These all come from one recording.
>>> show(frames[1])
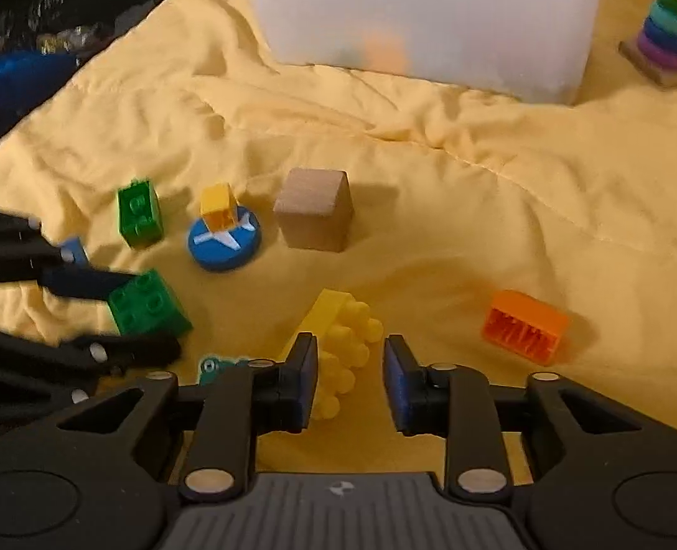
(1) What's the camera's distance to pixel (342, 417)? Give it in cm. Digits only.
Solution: 17.5
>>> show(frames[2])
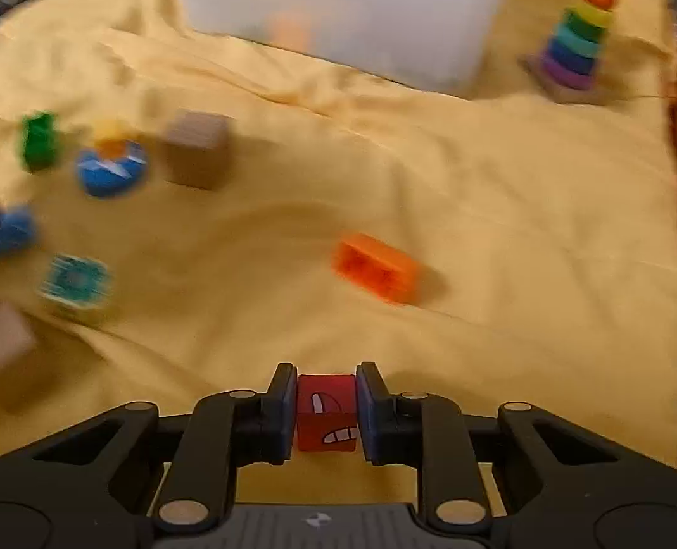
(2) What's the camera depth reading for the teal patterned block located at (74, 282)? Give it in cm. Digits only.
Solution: 17.5
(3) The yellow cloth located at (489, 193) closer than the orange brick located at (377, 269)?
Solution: Nope.
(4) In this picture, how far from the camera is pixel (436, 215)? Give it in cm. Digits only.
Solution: 23.2
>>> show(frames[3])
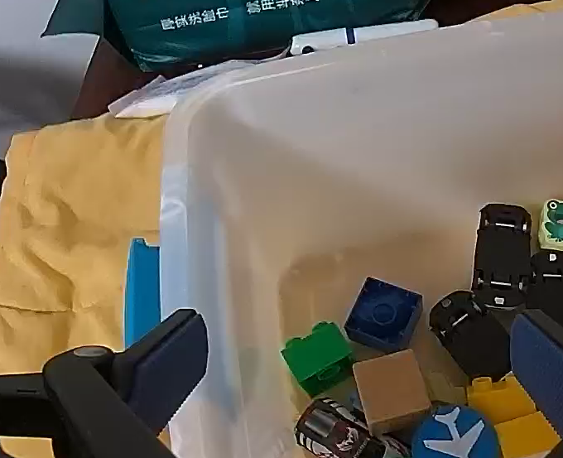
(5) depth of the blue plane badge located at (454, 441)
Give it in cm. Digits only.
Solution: 24.5
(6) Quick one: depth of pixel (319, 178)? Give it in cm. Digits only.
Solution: 29.4
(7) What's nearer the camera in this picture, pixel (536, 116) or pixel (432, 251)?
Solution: pixel (536, 116)
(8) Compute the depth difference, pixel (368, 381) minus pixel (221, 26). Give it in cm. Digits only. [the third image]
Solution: -21.5
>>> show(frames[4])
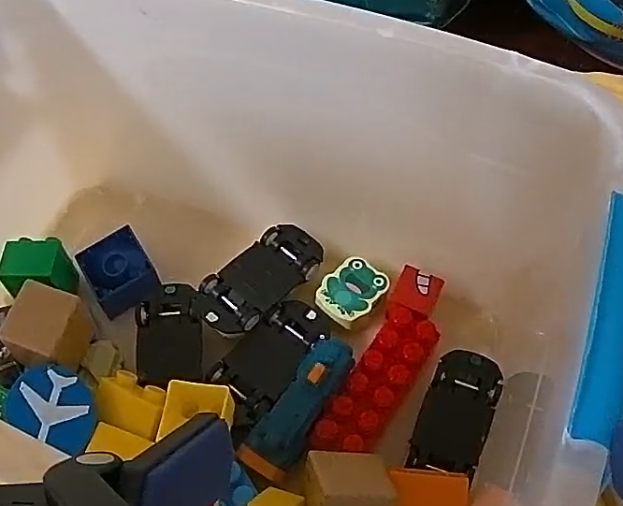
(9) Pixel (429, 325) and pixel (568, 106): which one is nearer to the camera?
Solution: pixel (568, 106)
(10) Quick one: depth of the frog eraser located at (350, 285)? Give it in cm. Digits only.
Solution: 30.5
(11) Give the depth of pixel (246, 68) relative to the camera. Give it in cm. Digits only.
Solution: 26.1
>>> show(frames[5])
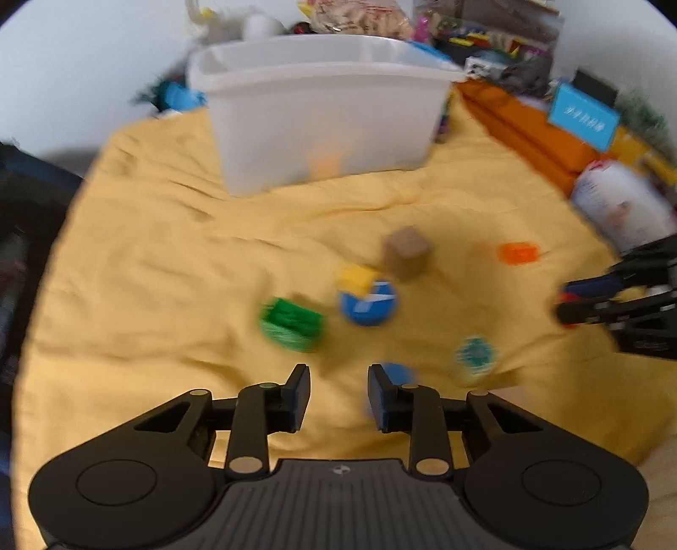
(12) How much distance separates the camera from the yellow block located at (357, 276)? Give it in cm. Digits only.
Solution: 21.1
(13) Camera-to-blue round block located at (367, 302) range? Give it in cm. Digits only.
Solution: 21.6
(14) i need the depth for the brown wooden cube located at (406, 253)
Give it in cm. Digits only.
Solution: 22.2
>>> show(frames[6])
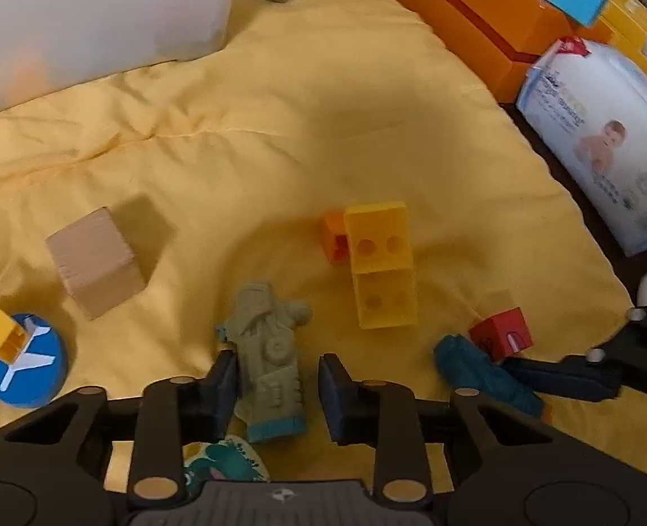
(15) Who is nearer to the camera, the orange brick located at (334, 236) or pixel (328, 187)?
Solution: orange brick located at (334, 236)
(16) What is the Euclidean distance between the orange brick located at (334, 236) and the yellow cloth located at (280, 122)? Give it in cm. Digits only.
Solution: 7.9
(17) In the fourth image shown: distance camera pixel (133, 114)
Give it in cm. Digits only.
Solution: 30.6
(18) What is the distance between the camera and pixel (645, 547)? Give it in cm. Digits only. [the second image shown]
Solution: 4.4
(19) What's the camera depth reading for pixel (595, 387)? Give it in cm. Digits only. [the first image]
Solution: 16.1
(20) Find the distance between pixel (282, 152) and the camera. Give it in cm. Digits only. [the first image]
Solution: 26.1
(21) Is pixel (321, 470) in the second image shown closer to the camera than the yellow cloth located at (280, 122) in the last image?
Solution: Yep.
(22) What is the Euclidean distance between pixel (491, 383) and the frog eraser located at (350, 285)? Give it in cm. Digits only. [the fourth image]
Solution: 7.5
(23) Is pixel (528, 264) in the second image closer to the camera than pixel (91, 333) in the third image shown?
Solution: Yep.
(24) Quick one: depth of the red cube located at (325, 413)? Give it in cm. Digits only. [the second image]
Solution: 12.5
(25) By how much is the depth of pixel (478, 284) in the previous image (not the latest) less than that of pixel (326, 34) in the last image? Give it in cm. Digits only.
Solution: 3.7
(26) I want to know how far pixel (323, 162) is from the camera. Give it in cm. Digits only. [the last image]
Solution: 21.3
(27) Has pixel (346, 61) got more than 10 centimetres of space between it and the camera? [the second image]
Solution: Yep.
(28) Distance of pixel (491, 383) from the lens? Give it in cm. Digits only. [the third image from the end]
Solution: 27.3
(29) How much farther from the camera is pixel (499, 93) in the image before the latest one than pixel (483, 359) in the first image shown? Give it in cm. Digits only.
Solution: 21.0
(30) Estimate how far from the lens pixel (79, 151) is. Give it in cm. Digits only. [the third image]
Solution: 40.9
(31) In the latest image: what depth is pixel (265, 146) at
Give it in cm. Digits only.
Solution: 20.8
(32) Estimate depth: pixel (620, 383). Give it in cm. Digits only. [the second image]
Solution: 18.3
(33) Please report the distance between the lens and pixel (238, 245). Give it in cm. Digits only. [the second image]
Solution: 21.1
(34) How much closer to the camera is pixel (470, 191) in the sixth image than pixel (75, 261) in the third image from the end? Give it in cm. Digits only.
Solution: 10.6
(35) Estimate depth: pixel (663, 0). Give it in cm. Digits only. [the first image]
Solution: 22.7
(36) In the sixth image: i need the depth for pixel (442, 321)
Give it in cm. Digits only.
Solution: 18.5
